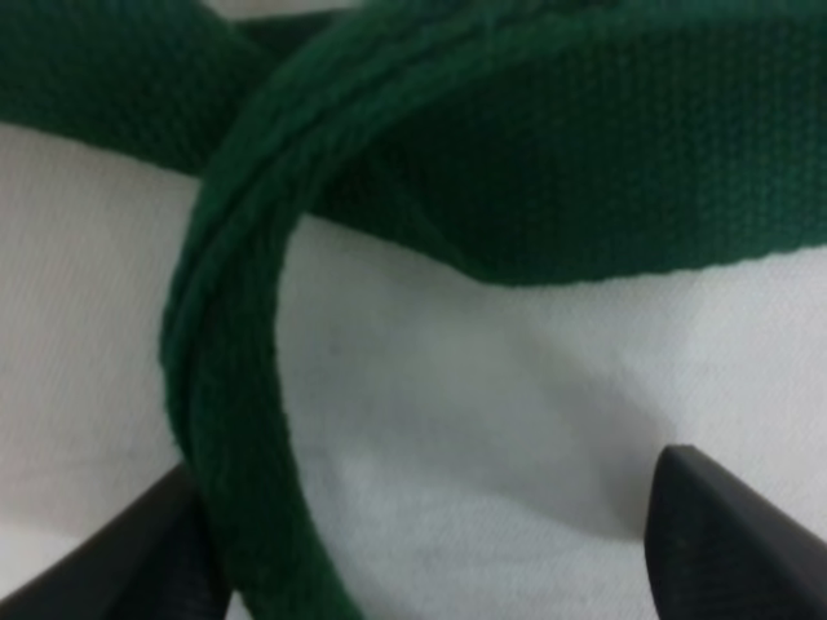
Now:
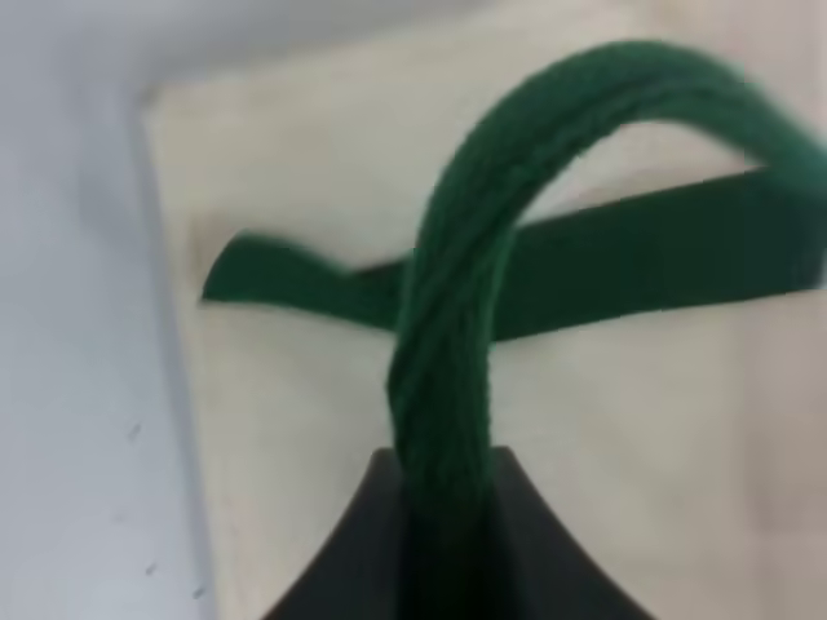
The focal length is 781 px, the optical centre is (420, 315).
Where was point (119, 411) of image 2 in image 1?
out of view
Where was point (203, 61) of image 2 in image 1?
out of view
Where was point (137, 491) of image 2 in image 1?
out of view
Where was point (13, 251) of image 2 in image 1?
out of view
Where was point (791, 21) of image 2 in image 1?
out of view
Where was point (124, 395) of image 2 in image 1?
out of view
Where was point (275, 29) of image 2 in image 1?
out of view
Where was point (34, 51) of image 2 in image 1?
out of view
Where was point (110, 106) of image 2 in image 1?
out of view
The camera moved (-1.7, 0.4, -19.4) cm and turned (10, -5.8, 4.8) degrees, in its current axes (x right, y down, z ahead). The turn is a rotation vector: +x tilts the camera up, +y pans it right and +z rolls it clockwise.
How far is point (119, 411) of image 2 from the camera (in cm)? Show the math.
Same point in image 1: out of view, so can't triangulate
Estimated depth ≈ 30.9 cm
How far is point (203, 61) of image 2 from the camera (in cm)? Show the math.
Same point in image 1: out of view, so can't triangulate
Estimated depth ≈ 29.2 cm
